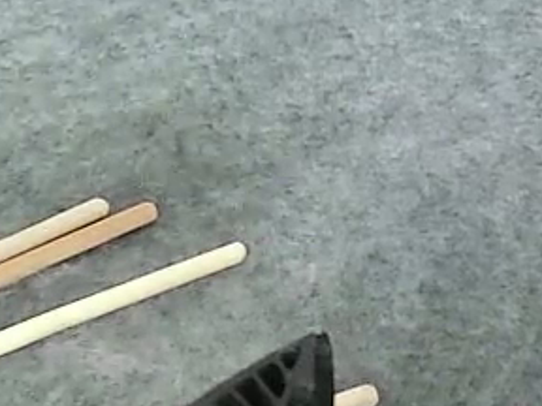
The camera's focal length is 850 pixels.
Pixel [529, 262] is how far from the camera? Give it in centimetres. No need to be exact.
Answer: 20
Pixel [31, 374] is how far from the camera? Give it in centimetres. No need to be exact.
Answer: 20
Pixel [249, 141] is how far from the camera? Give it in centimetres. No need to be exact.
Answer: 23
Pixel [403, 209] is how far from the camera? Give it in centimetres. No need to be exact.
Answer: 21
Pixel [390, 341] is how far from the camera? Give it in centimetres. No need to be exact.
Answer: 19
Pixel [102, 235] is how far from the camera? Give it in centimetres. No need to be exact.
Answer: 21
